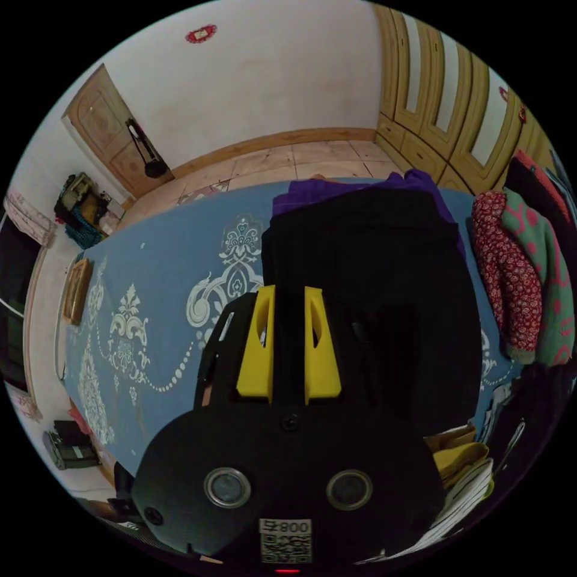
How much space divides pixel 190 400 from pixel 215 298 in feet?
1.034

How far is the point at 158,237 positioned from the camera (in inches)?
23.50

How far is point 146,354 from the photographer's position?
1.470 ft

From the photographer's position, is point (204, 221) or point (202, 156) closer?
point (204, 221)

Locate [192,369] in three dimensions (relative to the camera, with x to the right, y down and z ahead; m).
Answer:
(-0.287, 0.222, 0.415)

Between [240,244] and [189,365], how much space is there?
0.408 metres

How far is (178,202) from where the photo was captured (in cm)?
152.8

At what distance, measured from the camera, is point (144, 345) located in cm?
46.0

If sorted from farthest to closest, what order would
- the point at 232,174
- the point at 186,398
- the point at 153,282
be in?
the point at 232,174, the point at 153,282, the point at 186,398

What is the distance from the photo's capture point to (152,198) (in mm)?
1729

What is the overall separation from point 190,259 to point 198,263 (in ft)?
0.157

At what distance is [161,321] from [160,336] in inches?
2.05

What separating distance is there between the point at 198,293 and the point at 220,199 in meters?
0.420

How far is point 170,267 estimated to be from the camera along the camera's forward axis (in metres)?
0.534

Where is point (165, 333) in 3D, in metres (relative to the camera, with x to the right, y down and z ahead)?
(-0.415, 0.133, 0.463)

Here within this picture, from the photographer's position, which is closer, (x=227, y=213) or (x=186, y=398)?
(x=186, y=398)

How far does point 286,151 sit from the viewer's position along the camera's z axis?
1622 millimetres

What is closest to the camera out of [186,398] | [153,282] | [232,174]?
[186,398]

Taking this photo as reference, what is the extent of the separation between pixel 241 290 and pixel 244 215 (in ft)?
0.946

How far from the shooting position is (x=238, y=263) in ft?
1.643

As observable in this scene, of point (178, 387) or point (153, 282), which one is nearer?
point (178, 387)

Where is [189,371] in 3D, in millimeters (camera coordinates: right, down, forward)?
(-296, 227, 415)

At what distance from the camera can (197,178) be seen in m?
1.673
